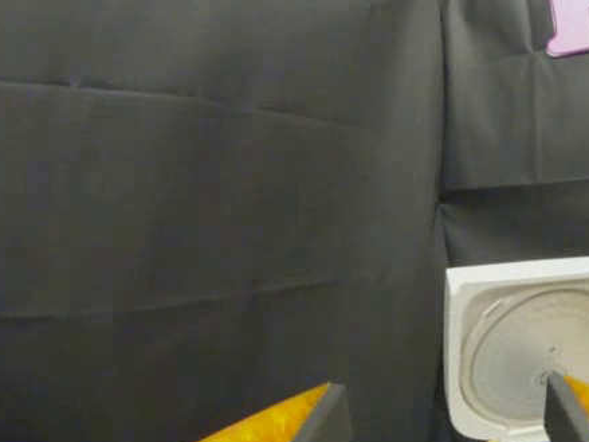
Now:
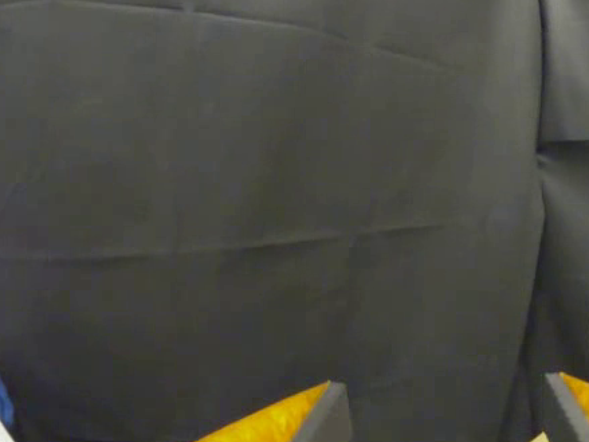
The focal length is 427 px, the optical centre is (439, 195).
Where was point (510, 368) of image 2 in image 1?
[425, 412]
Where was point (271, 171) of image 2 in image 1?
[157, 237]
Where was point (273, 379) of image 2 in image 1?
[183, 421]
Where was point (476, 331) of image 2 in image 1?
[385, 380]
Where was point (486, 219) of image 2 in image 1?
[384, 271]
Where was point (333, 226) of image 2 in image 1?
[221, 286]
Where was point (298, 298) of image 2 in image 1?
[194, 355]
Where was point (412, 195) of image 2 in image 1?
[302, 252]
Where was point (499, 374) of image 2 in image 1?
[416, 420]
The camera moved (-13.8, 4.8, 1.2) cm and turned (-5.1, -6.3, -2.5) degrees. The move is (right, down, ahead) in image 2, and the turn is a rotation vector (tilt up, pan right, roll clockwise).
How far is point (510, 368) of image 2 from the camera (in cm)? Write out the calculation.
Match in image 1: (425, 412)
Lens distortion: too large to triangulate
Estimated depth ~ 107.3 cm
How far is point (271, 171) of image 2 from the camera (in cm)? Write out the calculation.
Match in image 1: (157, 237)
Lens distortion: too large to triangulate
Estimated depth ~ 64.3 cm
